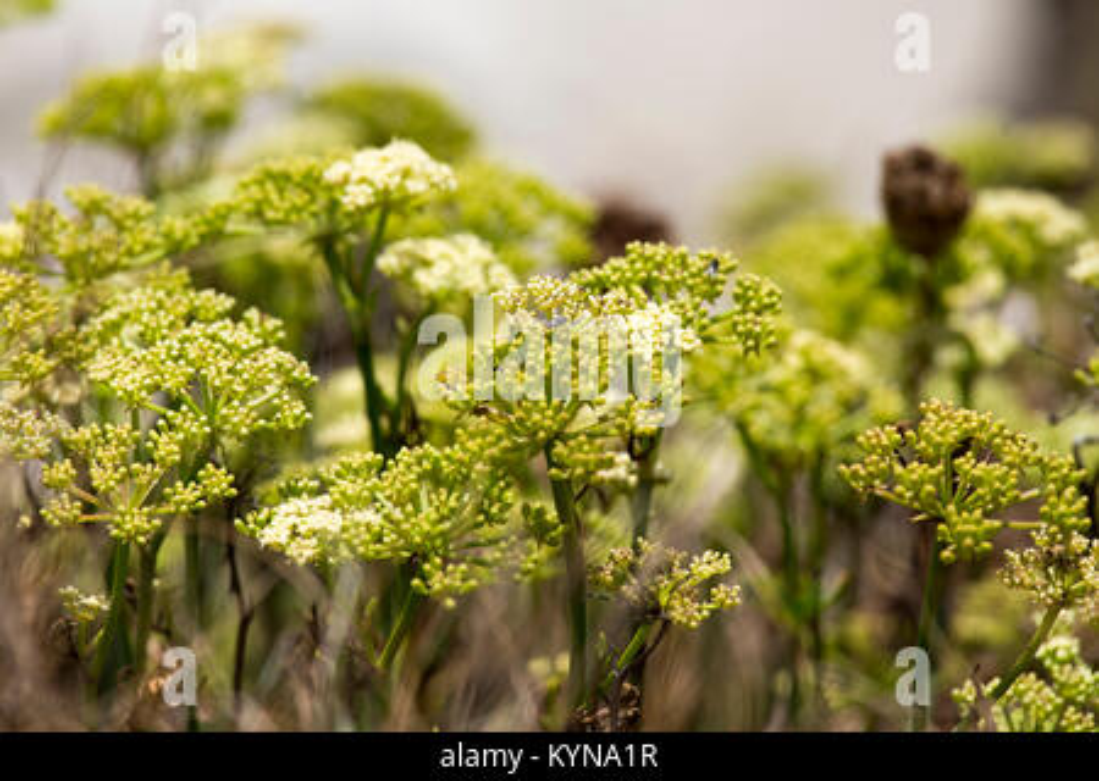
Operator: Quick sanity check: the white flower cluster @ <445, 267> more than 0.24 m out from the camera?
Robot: Yes.
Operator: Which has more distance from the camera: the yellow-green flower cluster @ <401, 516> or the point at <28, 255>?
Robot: The point at <28, 255>.
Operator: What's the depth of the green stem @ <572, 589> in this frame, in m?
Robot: 0.368 m.
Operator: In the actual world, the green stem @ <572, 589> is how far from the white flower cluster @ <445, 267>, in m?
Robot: 0.097 m.
